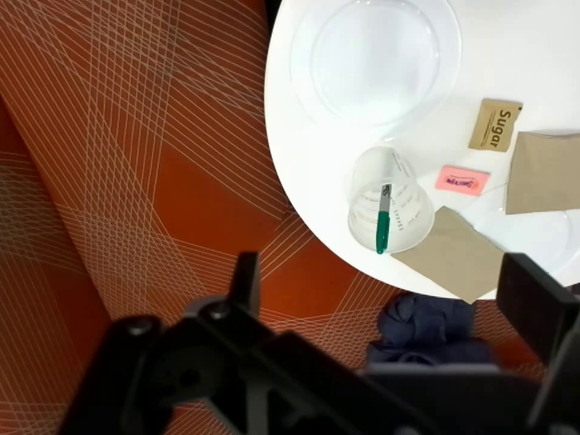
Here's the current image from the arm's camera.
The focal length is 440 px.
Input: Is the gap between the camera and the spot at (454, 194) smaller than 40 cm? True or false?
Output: False.
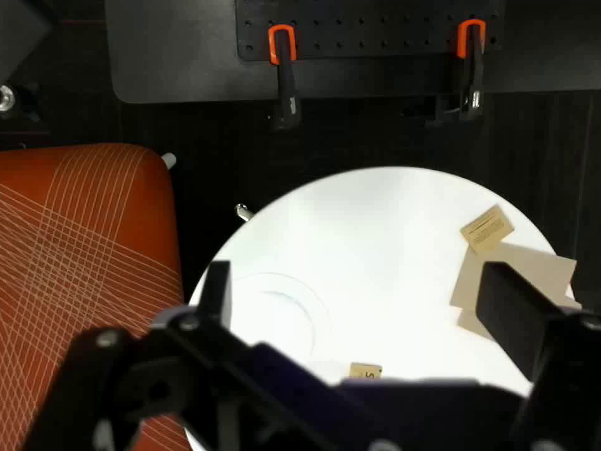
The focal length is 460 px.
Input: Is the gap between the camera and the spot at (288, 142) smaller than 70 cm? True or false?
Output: False.
